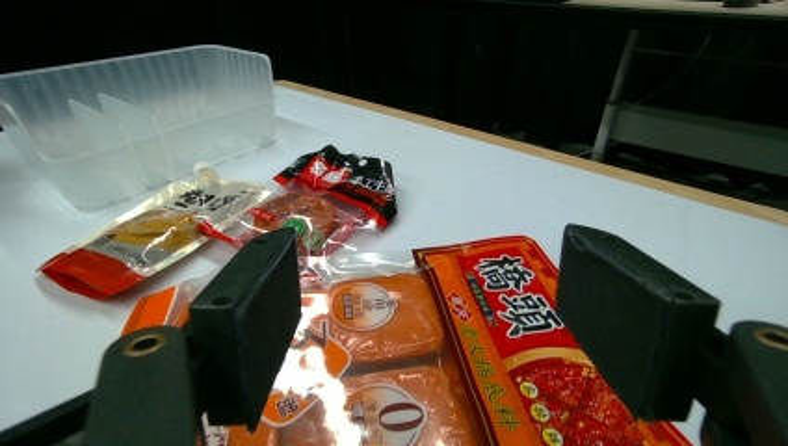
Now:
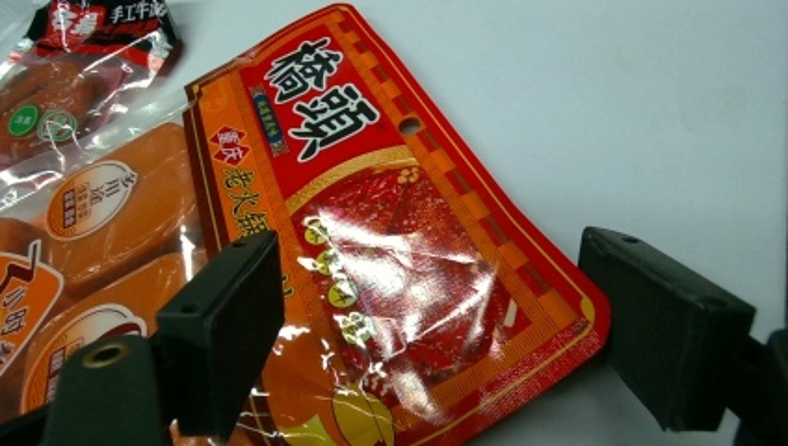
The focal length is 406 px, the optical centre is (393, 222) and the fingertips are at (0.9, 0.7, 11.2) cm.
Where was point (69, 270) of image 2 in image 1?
[353, 350]
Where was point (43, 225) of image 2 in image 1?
[329, 311]
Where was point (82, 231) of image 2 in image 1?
[360, 326]
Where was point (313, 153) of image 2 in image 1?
[517, 333]
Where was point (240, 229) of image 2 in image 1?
[477, 368]
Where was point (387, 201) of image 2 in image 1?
[575, 385]
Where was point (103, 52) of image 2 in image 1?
[347, 202]
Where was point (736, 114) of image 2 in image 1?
out of view
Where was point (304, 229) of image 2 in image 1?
[518, 384]
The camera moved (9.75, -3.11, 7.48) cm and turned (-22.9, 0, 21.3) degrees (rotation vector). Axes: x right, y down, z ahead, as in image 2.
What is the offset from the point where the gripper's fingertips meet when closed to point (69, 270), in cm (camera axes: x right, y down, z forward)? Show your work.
Same point in image 1: (353, 350)
Lens distortion: small
Corrected for the turn = (353, 350) rotated by (22.9, 0, -21.3) degrees = (373, 193)
Parallax in x = 373 − 69 = 304 px
Pixels from centre = 373 − 393 = -20 px
Depth = (focal length × move right − pixels from centre × move ahead) ÷ parallax = (406 × 9.75 − (-20) × 7.48) ÷ 304 = (3958.5 − (-149.6)) ÷ 304 = 4108.1 ÷ 304 = 13.5 cm
Right of the camera = (x − centre x) × depth ÷ focal length = (69 − 393) × 13.5 ÷ 406 = -10.8 cm
Down from the camera = (y − centre y) × depth ÷ focal length = (270 − 222) × 13.5 ÷ 406 = 1.6 cm
From the fingertips = (right, down, depth) − fingertips = (-10.8, 1.6, 13.5) − (0.9, 0.7, 11.2) = (-11.7, 0.9, 2.3) cm
Is that point where the fingertips would close? no
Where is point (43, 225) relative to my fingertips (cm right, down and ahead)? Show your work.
Same point in image 1: (329, 311)
Lens distortion: small
Corrected for the turn = (329, 311) rotated by (22.9, 0, -21.3) degrees = (336, 167)
Parallax in x = 336 − 43 = 293 px
Pixels from centre = 336 − 393 = -57 px
Depth = (focal length × move right − pixels from centre × move ahead) ÷ parallax = (406 × 9.75 − (-57) × 7.48) ÷ 293 = (3958.5 − (-426.36)) ÷ 293 = 4384.86 ÷ 293 = 15.0 cm
Right of the camera ≈ -13.1 cm
Down from the camera ≈ 0.1 cm
From the fingertips = (right, down, depth) − fingertips = (-13.1, 0.1, 15.0) − (0.9, 0.7, 11.2) = (-14.0, -0.6, 3.8) cm
Is that point where the fingertips would close? no
